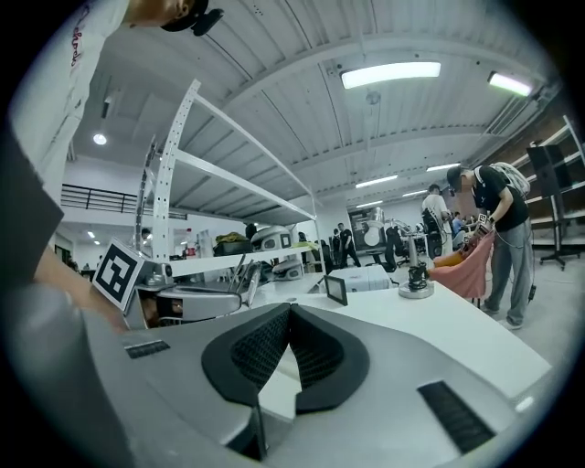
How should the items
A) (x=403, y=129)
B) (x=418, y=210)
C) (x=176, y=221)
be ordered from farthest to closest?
(x=176, y=221)
(x=418, y=210)
(x=403, y=129)

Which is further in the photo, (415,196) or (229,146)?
(415,196)

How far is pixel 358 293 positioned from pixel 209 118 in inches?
50.37

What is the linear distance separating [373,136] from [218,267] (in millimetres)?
3214

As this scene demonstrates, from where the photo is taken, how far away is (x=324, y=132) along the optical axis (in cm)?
207.5

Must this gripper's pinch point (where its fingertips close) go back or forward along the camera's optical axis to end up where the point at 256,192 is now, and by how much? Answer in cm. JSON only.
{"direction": "forward", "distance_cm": 73.1}

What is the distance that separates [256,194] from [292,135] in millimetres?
1875

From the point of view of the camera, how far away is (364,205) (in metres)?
4.554

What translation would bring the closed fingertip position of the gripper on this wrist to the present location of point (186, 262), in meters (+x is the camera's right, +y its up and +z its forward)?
(-0.344, -0.043, 0.270)

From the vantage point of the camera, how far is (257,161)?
1.142 m

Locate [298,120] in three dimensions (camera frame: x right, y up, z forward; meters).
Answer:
(0.068, 1.724, 1.755)

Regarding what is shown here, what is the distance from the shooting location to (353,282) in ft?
3.552

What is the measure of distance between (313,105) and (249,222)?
1.845 m

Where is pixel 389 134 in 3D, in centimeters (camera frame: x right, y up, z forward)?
(190.0, 195.4, 205.9)

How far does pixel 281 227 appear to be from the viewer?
4.524 feet

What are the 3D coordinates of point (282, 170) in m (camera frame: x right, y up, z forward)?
(-0.115, 0.650, 1.351)

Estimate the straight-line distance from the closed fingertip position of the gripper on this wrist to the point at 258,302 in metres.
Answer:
1.019

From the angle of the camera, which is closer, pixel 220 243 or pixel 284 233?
pixel 220 243

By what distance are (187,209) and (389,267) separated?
293.4 cm

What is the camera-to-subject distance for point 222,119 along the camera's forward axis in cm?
63.2

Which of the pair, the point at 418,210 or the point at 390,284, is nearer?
the point at 390,284

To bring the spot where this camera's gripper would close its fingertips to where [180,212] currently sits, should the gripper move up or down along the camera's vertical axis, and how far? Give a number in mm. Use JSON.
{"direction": "up", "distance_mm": 214}

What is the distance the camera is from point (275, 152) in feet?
7.998

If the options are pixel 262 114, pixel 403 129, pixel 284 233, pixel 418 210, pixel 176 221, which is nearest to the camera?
pixel 284 233

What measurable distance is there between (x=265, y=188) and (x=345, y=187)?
134.91 inches

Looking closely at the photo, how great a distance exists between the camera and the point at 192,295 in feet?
0.427

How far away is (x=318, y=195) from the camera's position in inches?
181.89
